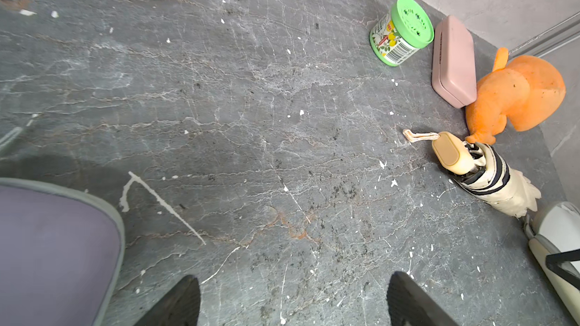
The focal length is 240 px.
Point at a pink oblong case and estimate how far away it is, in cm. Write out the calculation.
Pixel: (452, 46)
Opposite edges: (449, 15), (455, 107)
Size in pixels = sqrt((455 - 449)^2 + (107 - 15)^2) = 92 px
True size ≈ 15.9 cm
Depth = focal length * true size / size in pixels = 240 * 15.9 / 92 = 41.5 cm
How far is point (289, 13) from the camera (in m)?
0.284
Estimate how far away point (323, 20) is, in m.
0.307
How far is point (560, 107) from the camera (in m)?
0.564
